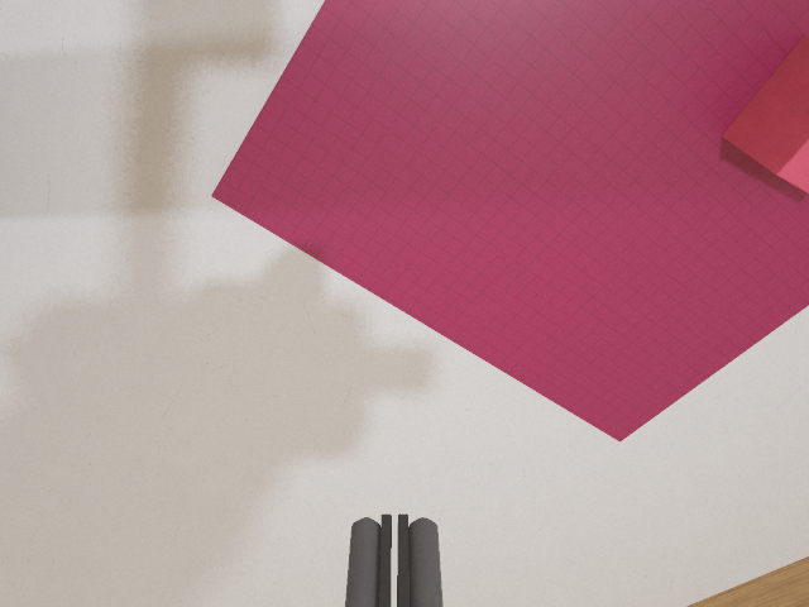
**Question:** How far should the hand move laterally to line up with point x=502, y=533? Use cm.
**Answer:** right: 8.1

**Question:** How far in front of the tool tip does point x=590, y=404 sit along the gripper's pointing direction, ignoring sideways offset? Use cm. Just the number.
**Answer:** 21.2

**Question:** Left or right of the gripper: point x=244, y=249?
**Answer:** left

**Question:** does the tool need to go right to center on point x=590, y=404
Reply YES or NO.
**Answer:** YES

